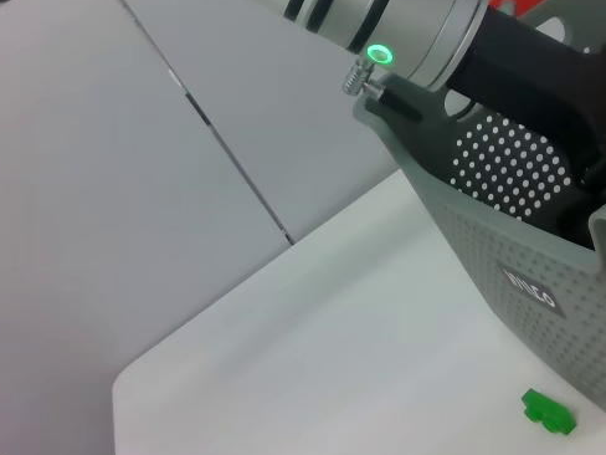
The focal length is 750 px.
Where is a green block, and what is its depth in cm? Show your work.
Position in the image: (548, 410)
Opposite edges: (522, 397), (574, 428)
Apparent span = √((574 - 522)² + (428 - 397)²) = 61 px
Actual span ≈ 3.5 cm
Distance = focal length · actual span / apparent span = 750 · 3.5 / 61 = 43.0 cm
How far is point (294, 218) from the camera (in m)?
0.852
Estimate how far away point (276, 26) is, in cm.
79.7
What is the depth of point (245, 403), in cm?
64.5
